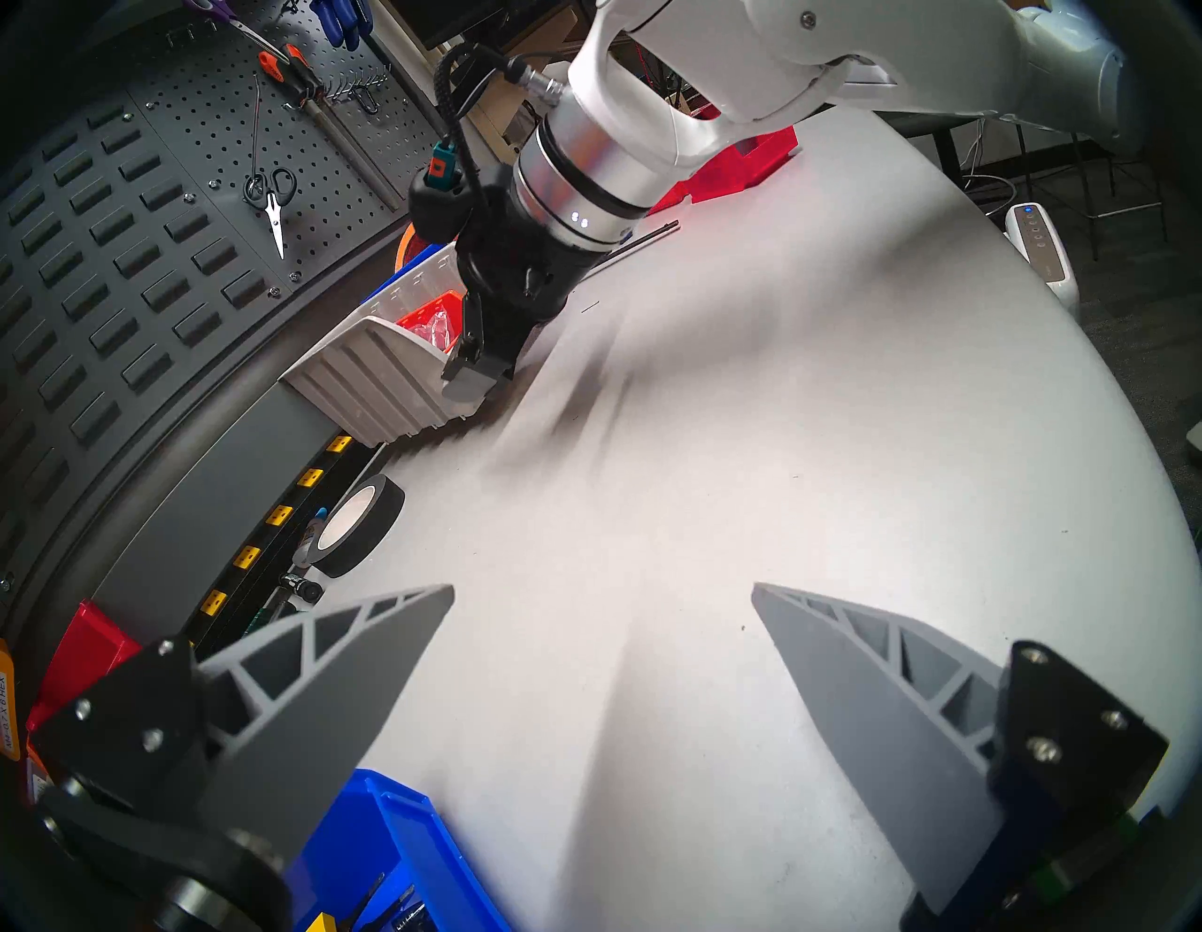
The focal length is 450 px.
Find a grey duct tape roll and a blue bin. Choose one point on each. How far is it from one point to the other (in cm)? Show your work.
Grey duct tape roll: at (360, 522), depth ≈ 39.8 cm
Blue bin: at (344, 868), depth ≈ 14.5 cm
Offset in the image plane ≈ 15.8 cm
Depth offset = 39.8 − 14.5 = 25.3 cm
Total distance = √(offset in the image plane² + depth offset²) = √(15.8² + 25.3²) = 29.8 cm
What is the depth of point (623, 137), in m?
0.20
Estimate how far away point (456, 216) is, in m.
0.26
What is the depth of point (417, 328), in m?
0.49
